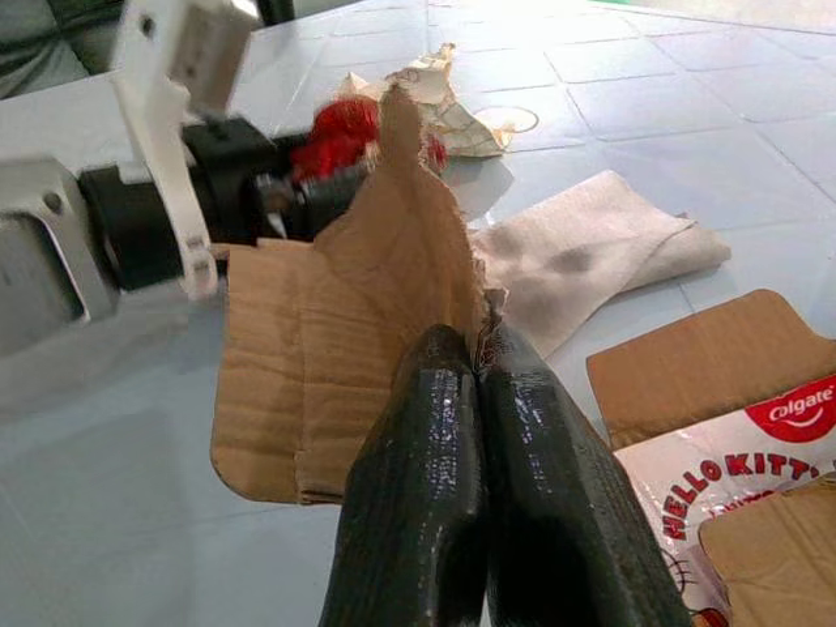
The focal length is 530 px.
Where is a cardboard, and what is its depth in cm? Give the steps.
Position in the image: (745, 352)
Edges: (599, 407), (808, 327)
Size in pixels = √((808 − 599)² + (407 − 327)²) = 224 px
Actual size ≈ 6.7 cm
Distance = focal length × actual size ÷ size in pixels = 530 × 6.7 ÷ 224 = 15.9 cm
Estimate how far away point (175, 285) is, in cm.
24.5
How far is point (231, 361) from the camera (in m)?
0.129
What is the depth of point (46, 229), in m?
0.163
